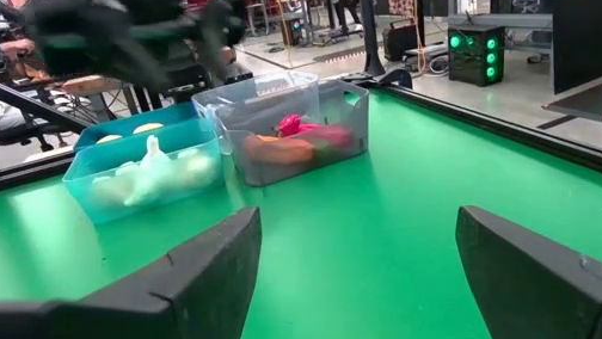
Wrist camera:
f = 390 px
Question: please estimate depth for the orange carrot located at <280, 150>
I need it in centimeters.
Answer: Depth: 51.7 cm.

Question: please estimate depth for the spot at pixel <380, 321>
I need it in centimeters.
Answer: Depth: 29.7 cm.

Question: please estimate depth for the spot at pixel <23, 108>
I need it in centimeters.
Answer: Depth: 68.1 cm.

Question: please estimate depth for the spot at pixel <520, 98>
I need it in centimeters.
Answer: Depth: 258.3 cm.

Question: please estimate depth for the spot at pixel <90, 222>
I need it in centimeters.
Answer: Depth: 53.9 cm.

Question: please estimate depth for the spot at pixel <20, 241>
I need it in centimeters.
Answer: Depth: 52.8 cm.

